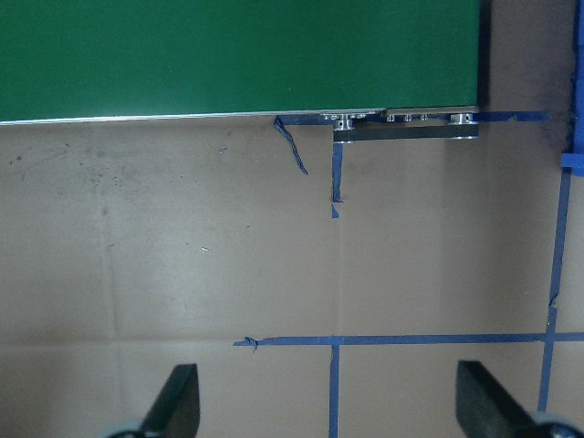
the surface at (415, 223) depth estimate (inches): 17.7
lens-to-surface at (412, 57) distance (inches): 14.0
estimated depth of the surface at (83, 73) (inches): 14.1
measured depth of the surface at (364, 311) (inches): 18.4
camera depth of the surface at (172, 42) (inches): 14.0
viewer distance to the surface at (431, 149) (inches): 17.2
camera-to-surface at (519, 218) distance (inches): 17.7
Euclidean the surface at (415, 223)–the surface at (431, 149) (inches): 3.1
